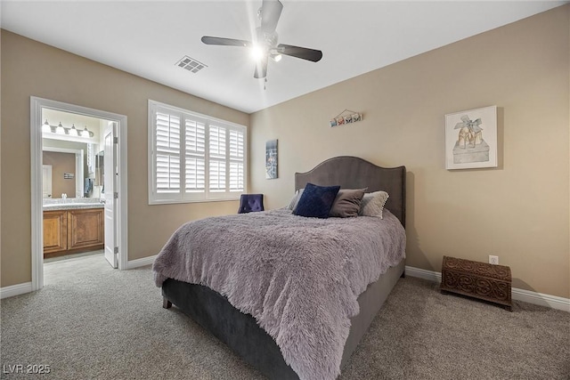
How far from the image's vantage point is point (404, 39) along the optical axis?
250 cm

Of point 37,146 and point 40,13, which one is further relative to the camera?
point 37,146

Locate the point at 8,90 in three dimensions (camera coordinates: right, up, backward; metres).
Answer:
(-2.89, 1.04, -2.33)

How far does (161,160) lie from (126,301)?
82.4 inches

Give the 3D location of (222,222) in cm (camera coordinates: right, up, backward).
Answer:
(-55, -29, -194)

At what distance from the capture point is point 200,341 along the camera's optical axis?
1.64 meters

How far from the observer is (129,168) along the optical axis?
321 cm

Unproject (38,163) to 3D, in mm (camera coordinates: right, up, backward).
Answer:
(-2769, 300, -2504)

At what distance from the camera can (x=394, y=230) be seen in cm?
236

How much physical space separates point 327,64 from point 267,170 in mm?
2206

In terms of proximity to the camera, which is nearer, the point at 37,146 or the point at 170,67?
the point at 37,146

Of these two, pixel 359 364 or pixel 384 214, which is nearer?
pixel 359 364

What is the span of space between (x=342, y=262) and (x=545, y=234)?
2.29m

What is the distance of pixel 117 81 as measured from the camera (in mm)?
3082

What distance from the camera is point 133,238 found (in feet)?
10.6

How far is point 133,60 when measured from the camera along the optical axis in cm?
288

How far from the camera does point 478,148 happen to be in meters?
2.40

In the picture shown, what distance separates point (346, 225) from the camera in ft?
6.14

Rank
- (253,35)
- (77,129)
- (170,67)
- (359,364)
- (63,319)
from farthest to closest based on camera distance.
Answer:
(77,129), (170,67), (253,35), (63,319), (359,364)

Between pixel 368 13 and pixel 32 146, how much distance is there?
379 cm

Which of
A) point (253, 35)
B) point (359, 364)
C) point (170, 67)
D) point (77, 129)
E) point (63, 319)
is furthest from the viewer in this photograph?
point (77, 129)

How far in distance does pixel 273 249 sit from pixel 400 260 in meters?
1.85

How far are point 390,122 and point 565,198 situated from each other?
1801 millimetres
